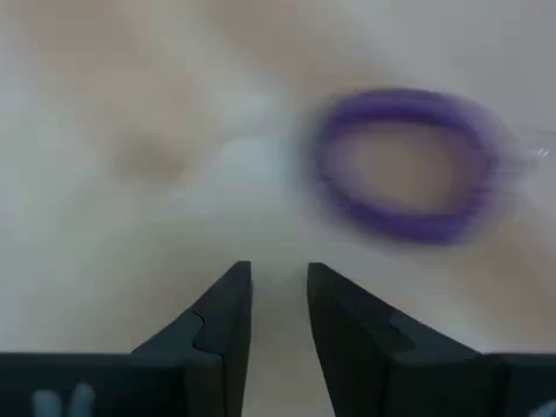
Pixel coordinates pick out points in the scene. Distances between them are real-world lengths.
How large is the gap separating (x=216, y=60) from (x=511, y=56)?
0.095 m

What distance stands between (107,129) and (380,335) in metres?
0.094

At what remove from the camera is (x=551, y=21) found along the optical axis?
0.130 meters

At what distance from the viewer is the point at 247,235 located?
0.112 metres

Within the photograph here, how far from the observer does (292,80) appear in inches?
4.67

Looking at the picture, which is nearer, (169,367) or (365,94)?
(169,367)

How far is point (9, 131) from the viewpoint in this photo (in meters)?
0.107

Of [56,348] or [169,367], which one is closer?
[169,367]

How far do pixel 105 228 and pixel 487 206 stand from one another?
115 mm

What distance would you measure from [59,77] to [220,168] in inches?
2.26

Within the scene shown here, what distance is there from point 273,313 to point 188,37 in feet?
0.291

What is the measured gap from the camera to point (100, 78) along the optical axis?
112 mm

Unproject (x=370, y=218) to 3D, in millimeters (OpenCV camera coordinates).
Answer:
(27, 3, 117)

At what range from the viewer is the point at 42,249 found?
105 millimetres

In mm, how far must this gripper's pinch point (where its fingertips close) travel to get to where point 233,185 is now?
30

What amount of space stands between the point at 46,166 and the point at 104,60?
0.122ft

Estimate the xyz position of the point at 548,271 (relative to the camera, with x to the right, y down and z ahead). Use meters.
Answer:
(0.082, 0.019, 0.122)

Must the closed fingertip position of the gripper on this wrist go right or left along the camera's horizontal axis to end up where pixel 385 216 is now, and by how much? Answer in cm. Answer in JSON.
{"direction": "right", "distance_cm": 3.2}

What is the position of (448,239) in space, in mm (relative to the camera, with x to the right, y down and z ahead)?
(51, 9, 118)

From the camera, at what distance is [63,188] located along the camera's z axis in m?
0.107

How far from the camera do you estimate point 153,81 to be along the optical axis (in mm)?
113

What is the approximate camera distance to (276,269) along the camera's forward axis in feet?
0.368

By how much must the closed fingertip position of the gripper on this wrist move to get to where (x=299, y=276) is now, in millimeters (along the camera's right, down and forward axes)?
(6, 1, 3)

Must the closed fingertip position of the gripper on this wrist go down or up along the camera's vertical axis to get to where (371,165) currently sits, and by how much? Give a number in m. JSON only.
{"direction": "up", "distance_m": 0.032}

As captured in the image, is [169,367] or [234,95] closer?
[169,367]
